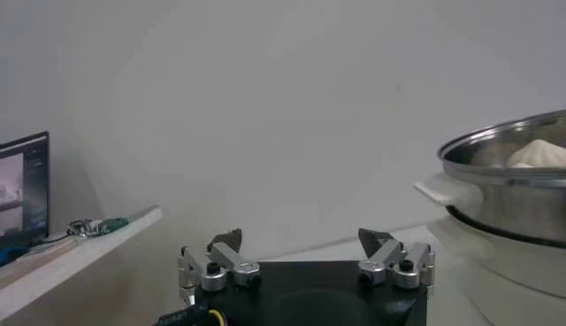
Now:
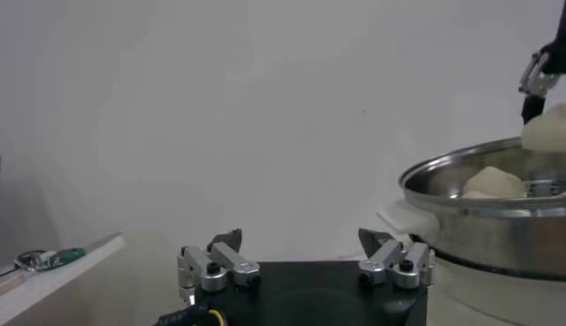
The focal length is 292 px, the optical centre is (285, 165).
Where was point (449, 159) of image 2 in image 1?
[494, 132]
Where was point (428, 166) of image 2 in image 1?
[470, 140]
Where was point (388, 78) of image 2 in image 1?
[426, 49]
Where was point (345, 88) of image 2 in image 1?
[379, 60]
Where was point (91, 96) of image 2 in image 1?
[127, 74]
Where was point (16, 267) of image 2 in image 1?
[69, 233]
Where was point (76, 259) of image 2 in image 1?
[120, 227]
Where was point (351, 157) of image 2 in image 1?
[384, 132]
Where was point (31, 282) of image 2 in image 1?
[83, 246]
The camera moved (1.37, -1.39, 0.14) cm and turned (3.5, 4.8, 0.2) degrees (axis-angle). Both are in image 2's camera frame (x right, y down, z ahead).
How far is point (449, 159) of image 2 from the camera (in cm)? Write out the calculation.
Match in image 1: (494, 132)
Lens distortion: small
Without the rotation = (494, 132) rotated by (-3.5, -4.8, -0.2) degrees = (458, 151)
Shift in x = 458 - 449 = 9 px, too small to triangulate
Depth ~ 47.6 cm
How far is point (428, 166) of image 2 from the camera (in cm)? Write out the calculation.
Match in image 1: (470, 140)
Lens distortion: small
Without the rotation = (470, 140) rotated by (-3.5, -4.8, -0.2) degrees = (437, 158)
Shift in x = 437 - 428 = 9 px, too small to triangulate
Depth ~ 46.7 cm
